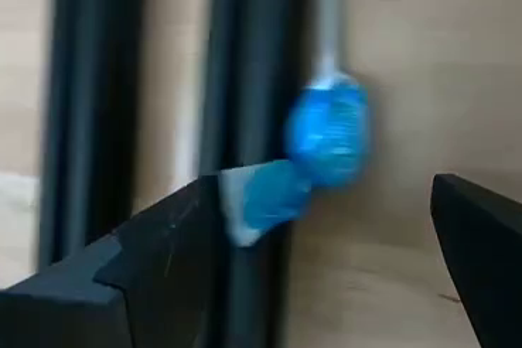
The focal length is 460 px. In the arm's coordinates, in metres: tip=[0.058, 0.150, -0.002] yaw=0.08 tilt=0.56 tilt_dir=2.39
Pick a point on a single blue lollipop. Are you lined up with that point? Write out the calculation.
Single blue lollipop: pixel (330, 128)
Where the gripper would land: (334, 196)
Gap right in the image: about 0.001 m
Gap up in the image: about 0.017 m
Image right, in the arm's axes = (cos(yaw), sin(yaw)) = (cos(0.08), sin(0.08)) = (0.997, 0.080)
Image up, in the arm's axes = (-sin(yaw), cos(yaw)) = (-0.080, 0.997)
Move = gap right * image right + gap up * image up = 0.001 * (0.997, 0.080) + 0.017 * (-0.080, 0.997) = (0.000, 0.017) m
Target = tip + move = (0.058, 0.150) + (0.000, 0.017) = (0.058, 0.167) m
Distance to move = sqrt(0.000^2 + 0.017^2) = 0.017 m
Lined up (within 0.02 m)? 0.017 < 0.02, so yes
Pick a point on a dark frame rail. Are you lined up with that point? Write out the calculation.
Dark frame rail: pixel (253, 29)
Where the gripper would land: (334, 196)
Gap right in the image: about -0.018 m
Gap up in the image: about 0.041 m
Image right, in the arm's axes = (cos(yaw), sin(yaw)) = (cos(0.08), sin(0.08)) = (0.997, 0.080)
Image up, in the arm's axes = (-sin(yaw), cos(yaw)) = (-0.080, 0.997)
Move = gap right * image right + gap up * image up = -0.018 * (0.997, 0.080) + 0.041 * (-0.080, 0.997) = (-0.021, 0.039) m
Target = tip + move = (0.058, 0.150) + (-0.021, 0.039) = (0.037, 0.189) m
Distance to move = sqrt((-0.021)^2 + 0.039^2) = 0.044 m
Lined up (within 0.02 m)? 0.044 >= 0.02, so no
